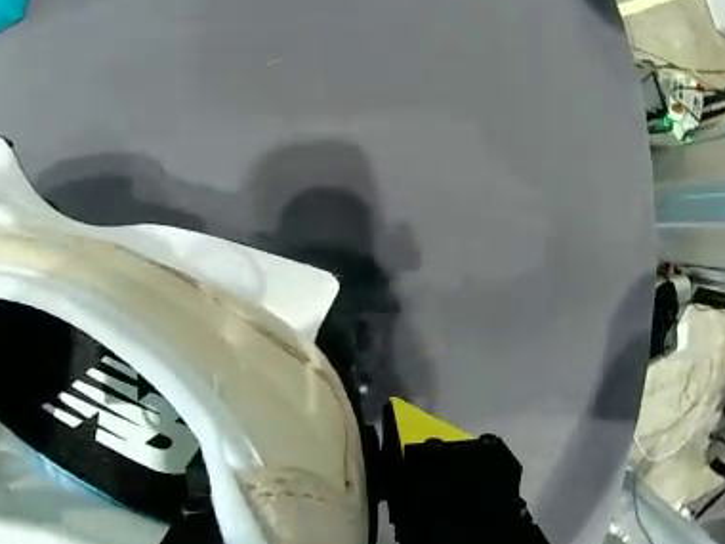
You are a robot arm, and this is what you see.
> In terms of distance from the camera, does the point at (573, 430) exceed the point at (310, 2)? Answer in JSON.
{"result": true}
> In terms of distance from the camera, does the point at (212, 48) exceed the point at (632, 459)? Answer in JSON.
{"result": false}
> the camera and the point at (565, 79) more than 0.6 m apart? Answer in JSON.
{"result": false}
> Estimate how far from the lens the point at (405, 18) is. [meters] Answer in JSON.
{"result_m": 0.287}
